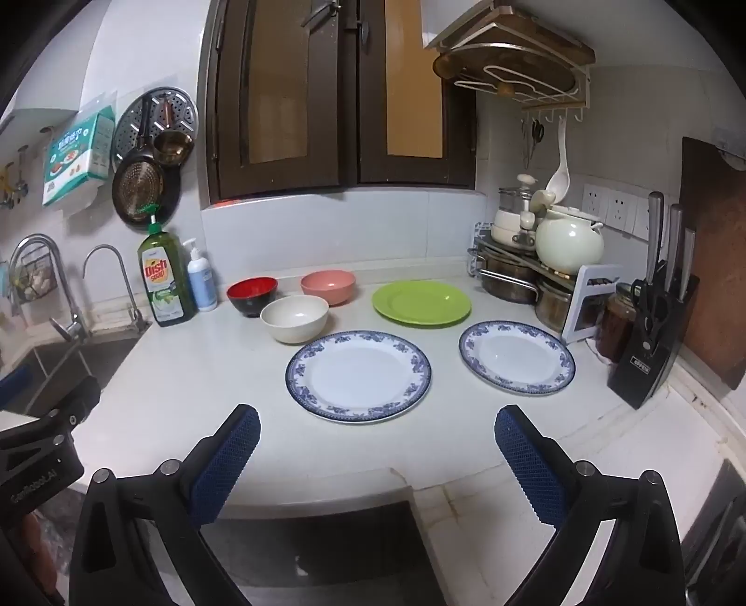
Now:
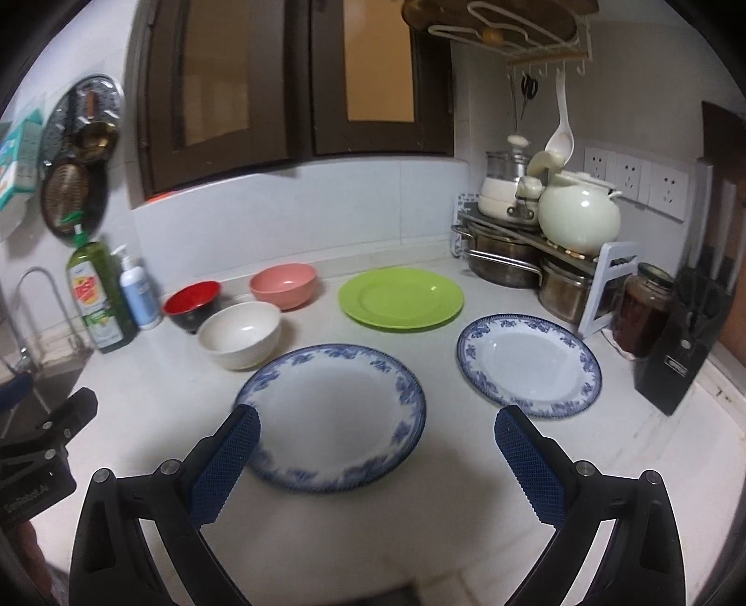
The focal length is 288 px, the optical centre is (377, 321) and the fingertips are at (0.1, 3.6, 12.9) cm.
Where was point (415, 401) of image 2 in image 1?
[424, 371]
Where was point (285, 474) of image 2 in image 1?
[325, 409]
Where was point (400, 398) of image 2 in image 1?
[413, 368]
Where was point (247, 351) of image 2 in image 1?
[302, 327]
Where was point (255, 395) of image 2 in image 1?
[304, 360]
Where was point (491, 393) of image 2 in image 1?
[481, 372]
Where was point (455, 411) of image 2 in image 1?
[454, 381]
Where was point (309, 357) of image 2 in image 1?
[347, 338]
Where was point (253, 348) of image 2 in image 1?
[307, 326]
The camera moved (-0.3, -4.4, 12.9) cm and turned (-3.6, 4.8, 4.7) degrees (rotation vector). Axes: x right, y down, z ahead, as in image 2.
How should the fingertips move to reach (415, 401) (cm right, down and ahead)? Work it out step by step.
Match in image 1: (424, 371)
Lens distortion: small
Without the rotation = (424, 371) rotated by (3.6, -4.8, -4.7) degrees = (402, 349)
Parallax in y = 349 - 401 = -52 px
Pixels from centre = 349 - 321 = 28 px
Depth = (focal length * move down - pixels from centre * move ahead) / parallax = (288 * (-4.4) - 28 * 12.9) / (-52) = (-1267.2 - 361.2) / (-52) = -1628.4 / (-52) = 31.3 cm
Right of the camera: about 4.4 cm
Down from the camera: about 9.0 cm
Offset = (right, down, depth) - fingertips = (4.4, 9.0, 31.3) - (0.1, 3.6, 12.9) = (4.3, 5.4, 18.4) cm
Would closing now pinch that exact spot? no
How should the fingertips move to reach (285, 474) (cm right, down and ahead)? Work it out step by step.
Match in image 1: (325, 409)
Lens distortion: too large to triangulate
Depth: about 23.4 cm
Right of the camera: about -8.6 cm
Down from the camera: about 14.5 cm
Offset = (right, down, depth) - fingertips = (-8.6, 14.5, 23.4) - (0.1, 3.6, 12.9) = (-8.7, 10.9, 10.5) cm
Would closing now pinch that exact spot? no
